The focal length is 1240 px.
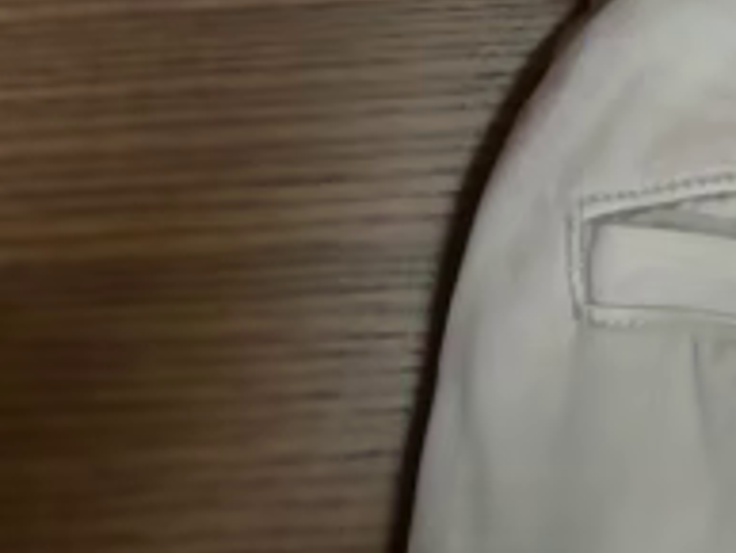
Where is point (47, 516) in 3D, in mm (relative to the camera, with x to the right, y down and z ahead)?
(-58, 44, 228)

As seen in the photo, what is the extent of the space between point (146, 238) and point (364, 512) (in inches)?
2.50

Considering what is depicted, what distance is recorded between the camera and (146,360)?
22.9 cm

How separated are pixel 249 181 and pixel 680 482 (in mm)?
97

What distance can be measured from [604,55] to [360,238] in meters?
0.055

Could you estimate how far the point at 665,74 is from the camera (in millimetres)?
225

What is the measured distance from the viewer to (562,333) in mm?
225

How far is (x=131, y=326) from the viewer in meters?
0.229

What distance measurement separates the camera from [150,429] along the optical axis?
228 millimetres

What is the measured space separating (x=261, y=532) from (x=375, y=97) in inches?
3.24

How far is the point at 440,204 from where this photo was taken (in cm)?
23.0

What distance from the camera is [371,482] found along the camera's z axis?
0.229m

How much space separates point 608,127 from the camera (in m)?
0.225

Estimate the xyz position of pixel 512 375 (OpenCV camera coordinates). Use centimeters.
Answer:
(2.7, 1.8, 22.5)

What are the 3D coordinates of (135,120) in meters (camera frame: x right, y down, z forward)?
(-0.041, -0.027, 0.230)

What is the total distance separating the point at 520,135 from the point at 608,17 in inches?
1.04

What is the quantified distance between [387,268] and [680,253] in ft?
0.177

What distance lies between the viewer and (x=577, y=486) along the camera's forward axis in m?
0.225
